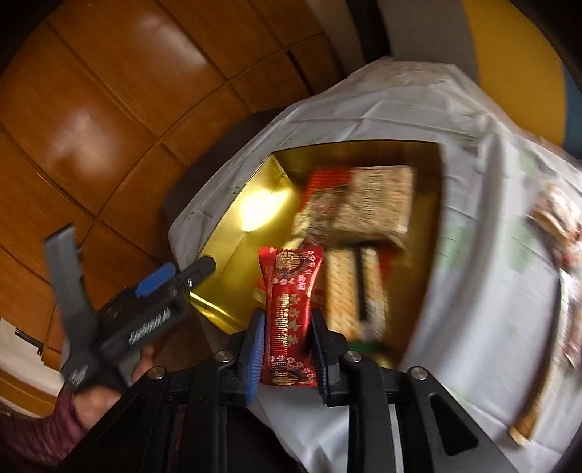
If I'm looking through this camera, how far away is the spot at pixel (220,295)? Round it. 31 centimeters
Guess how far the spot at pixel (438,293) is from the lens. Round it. 17 centimeters
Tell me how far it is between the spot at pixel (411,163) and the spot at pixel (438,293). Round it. 17 centimeters
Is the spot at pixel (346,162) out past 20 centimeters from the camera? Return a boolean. true
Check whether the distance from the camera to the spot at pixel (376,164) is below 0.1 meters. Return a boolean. false
